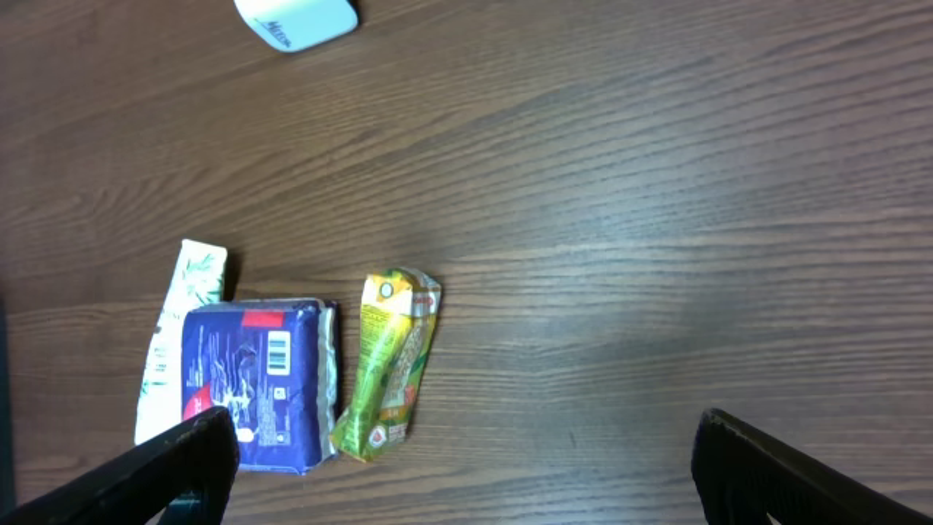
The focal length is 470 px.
### Is the end effector positioned to the right of the green packet at (400, 292)? Yes or no?
Yes.

### Is the Euclidean distance from the gripper fingertips to the purple packet at (257, 343) at most 0.1 m? Yes or no?
No.

